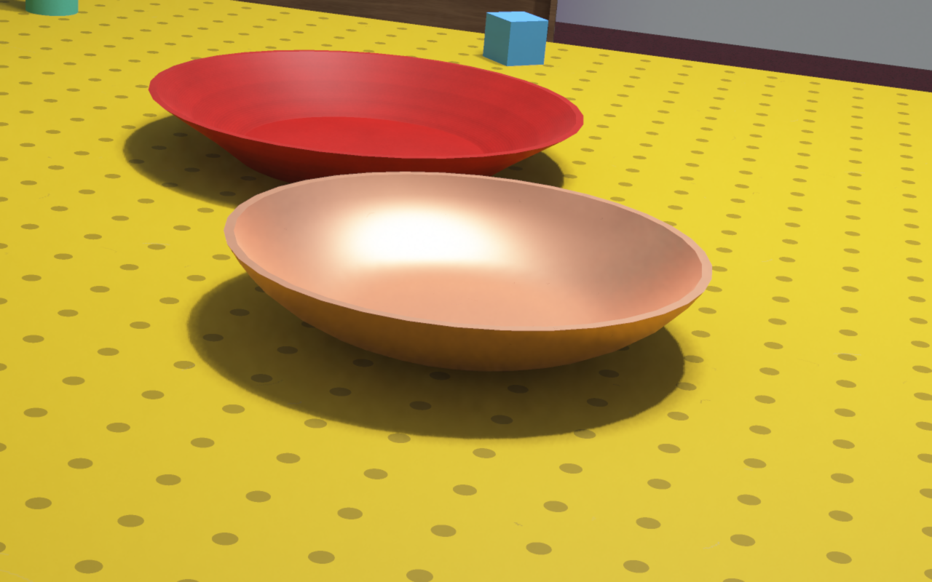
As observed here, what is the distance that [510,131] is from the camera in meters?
0.72

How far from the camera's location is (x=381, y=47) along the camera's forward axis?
2.972 feet

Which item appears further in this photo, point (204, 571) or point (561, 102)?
point (561, 102)

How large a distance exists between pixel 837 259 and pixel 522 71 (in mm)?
292

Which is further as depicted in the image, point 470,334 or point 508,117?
point 508,117

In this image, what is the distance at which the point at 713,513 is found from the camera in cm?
42.4

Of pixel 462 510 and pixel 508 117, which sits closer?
pixel 462 510

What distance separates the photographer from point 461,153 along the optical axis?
705 mm

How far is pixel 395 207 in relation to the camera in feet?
1.90

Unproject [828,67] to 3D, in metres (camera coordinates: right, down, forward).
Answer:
(1.049, -0.647, 4.979)

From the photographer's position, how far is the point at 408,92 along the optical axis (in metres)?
0.76

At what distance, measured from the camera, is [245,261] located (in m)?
0.48

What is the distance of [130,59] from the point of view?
0.83 metres

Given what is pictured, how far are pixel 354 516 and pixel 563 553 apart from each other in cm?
5.0

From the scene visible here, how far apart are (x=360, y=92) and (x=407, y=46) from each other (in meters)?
0.16

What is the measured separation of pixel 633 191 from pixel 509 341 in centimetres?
24.5

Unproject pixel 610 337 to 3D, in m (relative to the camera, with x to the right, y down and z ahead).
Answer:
(0.039, 0.013, 0.469)
